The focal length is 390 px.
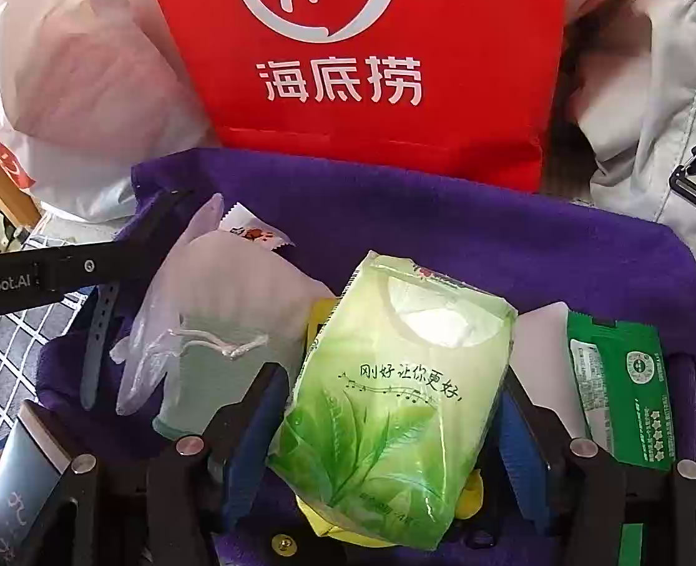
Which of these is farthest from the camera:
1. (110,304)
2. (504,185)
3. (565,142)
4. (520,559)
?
(565,142)

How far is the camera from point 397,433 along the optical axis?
0.096 metres

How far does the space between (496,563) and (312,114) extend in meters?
0.247

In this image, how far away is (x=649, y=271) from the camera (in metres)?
0.154

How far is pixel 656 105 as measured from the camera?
0.132 m

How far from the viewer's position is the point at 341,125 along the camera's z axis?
207 mm

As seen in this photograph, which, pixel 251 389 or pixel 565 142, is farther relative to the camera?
pixel 565 142

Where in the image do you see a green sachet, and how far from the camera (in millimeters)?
(620, 397), 121 millimeters

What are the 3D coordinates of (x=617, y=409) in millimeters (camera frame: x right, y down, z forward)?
(105, 51, 119)

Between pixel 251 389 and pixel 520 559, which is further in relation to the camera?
pixel 520 559

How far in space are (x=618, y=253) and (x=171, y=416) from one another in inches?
9.11

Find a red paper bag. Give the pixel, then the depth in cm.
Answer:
(355, 4), 14.1 cm

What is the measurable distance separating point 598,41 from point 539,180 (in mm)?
102

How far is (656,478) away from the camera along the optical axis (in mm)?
57

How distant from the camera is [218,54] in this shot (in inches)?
7.58

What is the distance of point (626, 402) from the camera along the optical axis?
0.120 meters

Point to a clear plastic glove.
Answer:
(174, 322)

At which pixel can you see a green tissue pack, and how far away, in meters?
(392, 410), 0.099 meters

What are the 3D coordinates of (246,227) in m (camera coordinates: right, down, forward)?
(-0.068, -0.037, 0.249)

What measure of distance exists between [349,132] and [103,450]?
0.220m

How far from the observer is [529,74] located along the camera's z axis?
142 millimetres
